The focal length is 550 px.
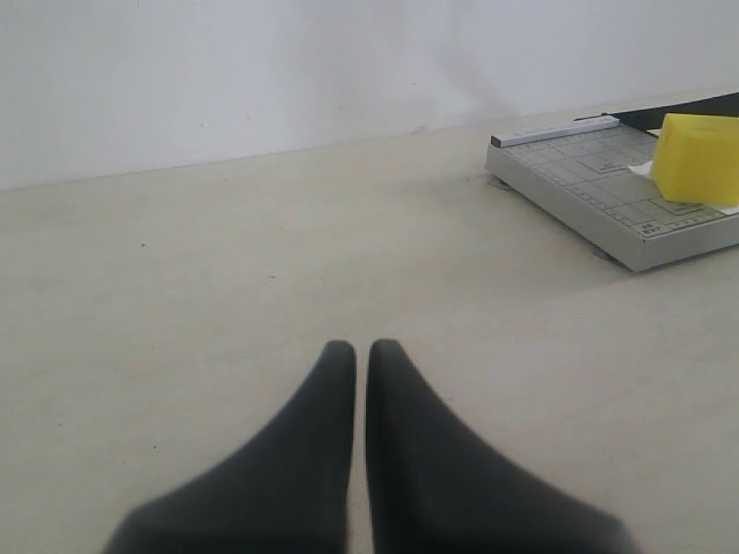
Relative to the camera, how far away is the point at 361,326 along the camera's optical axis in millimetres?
415

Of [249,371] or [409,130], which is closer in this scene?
[249,371]

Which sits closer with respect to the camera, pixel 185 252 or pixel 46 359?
pixel 46 359

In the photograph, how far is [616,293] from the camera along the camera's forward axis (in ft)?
1.47

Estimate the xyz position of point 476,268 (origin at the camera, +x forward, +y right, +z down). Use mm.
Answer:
(477, 99, 14)

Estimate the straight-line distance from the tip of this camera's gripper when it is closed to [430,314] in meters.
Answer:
0.31

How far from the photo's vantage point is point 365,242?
51.1cm

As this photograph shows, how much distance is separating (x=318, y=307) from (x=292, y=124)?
0.32 meters

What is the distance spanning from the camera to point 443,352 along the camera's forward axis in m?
0.39

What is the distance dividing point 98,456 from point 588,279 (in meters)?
0.38

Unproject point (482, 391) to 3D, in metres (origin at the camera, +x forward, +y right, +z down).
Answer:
(0.361, 0.078, 0.091)

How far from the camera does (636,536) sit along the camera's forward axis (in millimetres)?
282

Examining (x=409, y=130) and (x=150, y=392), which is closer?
(x=150, y=392)

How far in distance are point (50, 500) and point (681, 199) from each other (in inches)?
20.52

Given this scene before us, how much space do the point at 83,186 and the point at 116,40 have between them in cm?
15.7

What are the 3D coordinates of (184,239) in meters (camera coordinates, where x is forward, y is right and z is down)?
(0.517, -0.164, -0.012)

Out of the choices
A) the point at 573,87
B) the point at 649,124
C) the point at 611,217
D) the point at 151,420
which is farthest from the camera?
the point at 573,87

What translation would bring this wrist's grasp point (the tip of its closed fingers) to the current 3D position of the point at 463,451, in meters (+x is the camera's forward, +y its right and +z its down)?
(-0.047, 0.014, -0.002)

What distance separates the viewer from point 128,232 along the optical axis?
527 millimetres

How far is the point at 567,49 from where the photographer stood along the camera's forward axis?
761 millimetres

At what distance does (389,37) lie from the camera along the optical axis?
66.1 cm

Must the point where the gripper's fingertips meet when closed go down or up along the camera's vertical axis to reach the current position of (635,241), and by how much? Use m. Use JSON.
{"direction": "up", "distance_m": 0.037}

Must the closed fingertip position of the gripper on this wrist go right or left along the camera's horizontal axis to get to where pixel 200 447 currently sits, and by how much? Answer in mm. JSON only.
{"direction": "left", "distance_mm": 94}

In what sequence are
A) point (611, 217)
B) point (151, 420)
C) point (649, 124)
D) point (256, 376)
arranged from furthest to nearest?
point (649, 124) → point (611, 217) → point (256, 376) → point (151, 420)

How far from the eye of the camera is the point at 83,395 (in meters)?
0.36

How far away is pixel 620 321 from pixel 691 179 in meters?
0.16

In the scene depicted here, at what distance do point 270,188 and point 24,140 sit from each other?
0.833 ft
